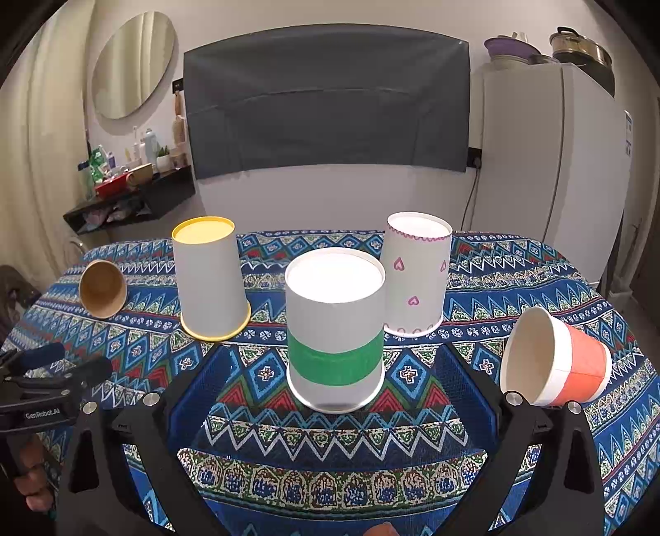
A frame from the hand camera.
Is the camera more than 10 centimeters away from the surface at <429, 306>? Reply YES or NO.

YES

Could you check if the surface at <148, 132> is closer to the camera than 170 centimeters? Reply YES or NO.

YES

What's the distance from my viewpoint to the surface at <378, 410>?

about 15.3 centimeters

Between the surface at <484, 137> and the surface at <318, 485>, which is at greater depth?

the surface at <484, 137>

